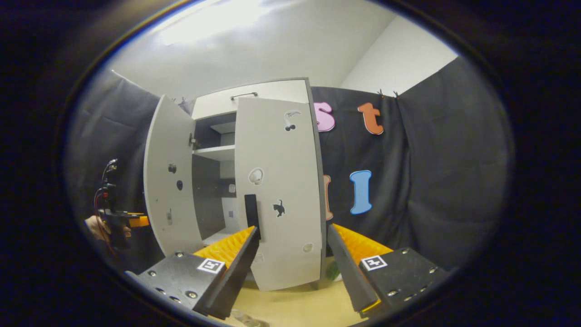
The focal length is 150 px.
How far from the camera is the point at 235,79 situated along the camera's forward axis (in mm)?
1905

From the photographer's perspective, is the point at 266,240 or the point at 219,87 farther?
the point at 219,87

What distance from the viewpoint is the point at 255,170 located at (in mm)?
418

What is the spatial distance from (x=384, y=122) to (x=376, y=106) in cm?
16.2

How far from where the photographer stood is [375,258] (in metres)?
0.066

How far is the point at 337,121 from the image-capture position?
34.62 inches

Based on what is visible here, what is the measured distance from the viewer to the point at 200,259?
2.55 inches

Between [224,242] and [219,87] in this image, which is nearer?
[224,242]

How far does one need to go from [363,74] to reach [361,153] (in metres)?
1.627

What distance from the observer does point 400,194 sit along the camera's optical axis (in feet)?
2.647

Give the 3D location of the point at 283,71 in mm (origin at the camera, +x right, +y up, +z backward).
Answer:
(-127, 1774, -1922)

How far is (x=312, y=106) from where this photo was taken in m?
0.517

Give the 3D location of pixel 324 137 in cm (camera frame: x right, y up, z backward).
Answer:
(20.5, 20.2, -85.8)

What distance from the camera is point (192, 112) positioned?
530 millimetres

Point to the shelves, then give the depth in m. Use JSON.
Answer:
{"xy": [218, 152], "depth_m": 0.554}

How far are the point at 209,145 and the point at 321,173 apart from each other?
56.4cm

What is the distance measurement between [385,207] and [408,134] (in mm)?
657

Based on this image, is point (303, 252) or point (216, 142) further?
point (216, 142)
